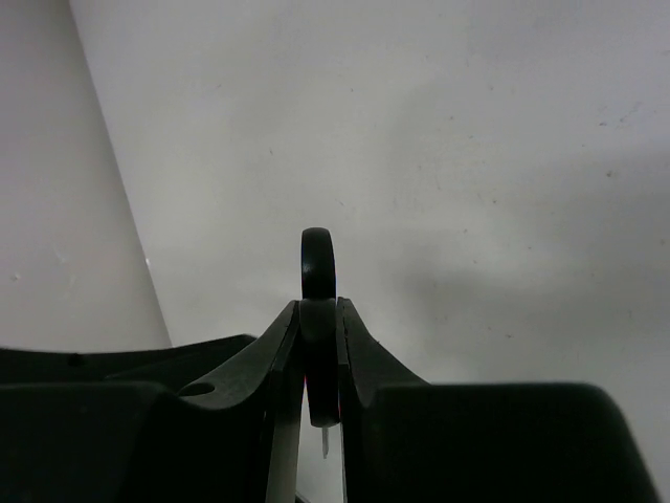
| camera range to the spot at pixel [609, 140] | 14 centimeters |
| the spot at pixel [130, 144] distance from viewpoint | 56 centimeters |
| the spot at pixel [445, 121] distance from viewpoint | 19 centimeters |
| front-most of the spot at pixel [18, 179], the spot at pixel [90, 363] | The spot at pixel [90, 363] |
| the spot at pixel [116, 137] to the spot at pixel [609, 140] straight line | 63 centimeters |
